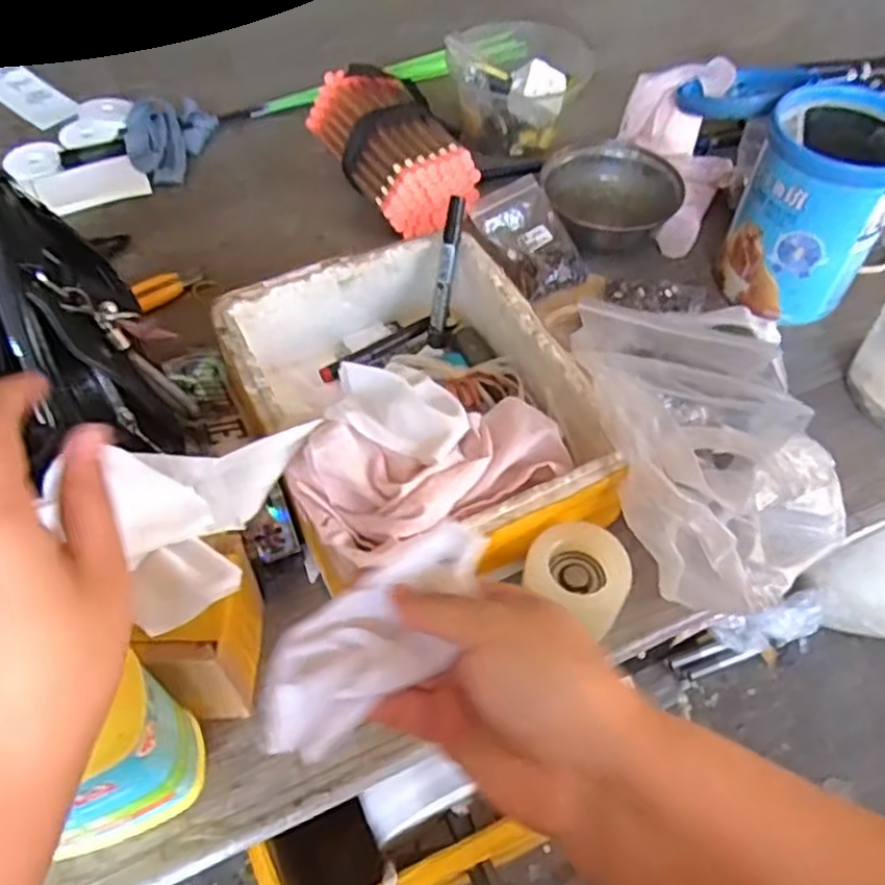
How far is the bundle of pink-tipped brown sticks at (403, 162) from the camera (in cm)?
83.5
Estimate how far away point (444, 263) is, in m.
0.642
